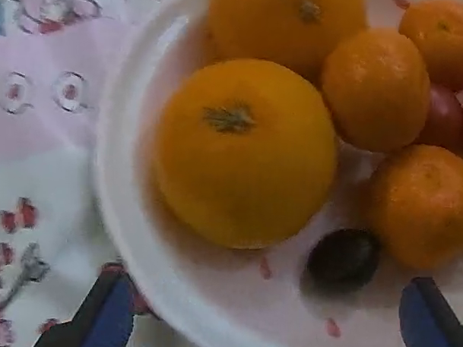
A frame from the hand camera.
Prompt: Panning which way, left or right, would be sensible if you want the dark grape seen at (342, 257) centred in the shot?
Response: Right

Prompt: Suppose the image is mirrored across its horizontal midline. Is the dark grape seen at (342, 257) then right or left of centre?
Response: Right

